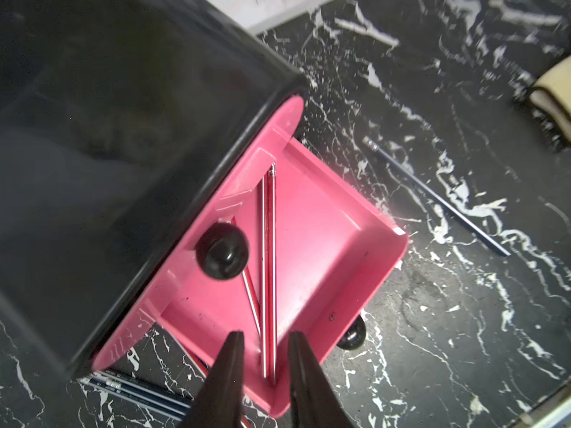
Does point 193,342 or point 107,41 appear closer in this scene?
point 107,41

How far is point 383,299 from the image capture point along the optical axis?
10.83 inches

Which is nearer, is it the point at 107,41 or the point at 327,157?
the point at 107,41

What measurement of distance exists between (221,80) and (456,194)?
277 mm

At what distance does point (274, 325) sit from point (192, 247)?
0.120m

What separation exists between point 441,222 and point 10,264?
34.6 cm

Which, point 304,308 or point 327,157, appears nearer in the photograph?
point 304,308

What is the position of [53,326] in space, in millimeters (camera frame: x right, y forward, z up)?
(-106, 102, -48)

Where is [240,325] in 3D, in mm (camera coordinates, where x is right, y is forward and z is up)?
(-40, 210, -91)

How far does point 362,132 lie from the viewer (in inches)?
11.13

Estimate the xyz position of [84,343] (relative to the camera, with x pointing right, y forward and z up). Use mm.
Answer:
(-91, 102, -55)

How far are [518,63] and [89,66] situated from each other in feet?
1.306

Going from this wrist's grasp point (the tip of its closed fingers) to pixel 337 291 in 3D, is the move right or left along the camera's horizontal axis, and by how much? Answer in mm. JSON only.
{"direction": "right", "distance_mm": 52}

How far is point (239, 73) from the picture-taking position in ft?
0.348

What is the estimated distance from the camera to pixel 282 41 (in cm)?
29.0

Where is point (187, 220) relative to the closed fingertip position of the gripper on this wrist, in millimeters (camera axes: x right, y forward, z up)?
(-37, 8, 46)

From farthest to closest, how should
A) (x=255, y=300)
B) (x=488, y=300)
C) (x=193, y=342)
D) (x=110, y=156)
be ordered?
(x=488, y=300)
(x=255, y=300)
(x=193, y=342)
(x=110, y=156)

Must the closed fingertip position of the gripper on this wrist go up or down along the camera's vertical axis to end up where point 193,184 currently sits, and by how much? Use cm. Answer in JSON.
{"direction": "up", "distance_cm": 6.1}

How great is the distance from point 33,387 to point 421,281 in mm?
491

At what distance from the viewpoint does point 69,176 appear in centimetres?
10.4

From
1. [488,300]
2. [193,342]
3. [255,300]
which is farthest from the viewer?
[488,300]

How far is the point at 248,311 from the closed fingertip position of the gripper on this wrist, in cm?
12.2

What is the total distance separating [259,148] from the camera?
11.7 cm

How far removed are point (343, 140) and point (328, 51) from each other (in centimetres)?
10.3

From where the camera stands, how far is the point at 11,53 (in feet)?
0.354

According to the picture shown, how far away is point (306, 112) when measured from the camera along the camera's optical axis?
0.939 ft

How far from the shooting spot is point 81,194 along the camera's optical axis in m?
0.104
